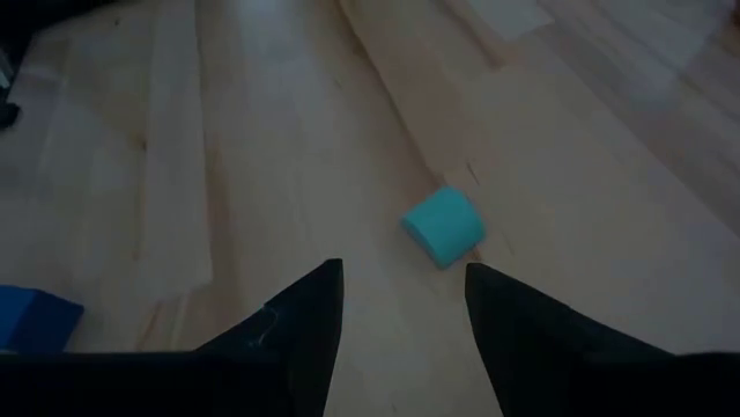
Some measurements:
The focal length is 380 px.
* **the blue block located at (x=39, y=317) range from camera (cm):** 19.6
* **the light-blue block located at (x=443, y=224) observed depth (cm):** 18.6
* **the light-blue block located at (x=443, y=224) width (cm):** 3.2
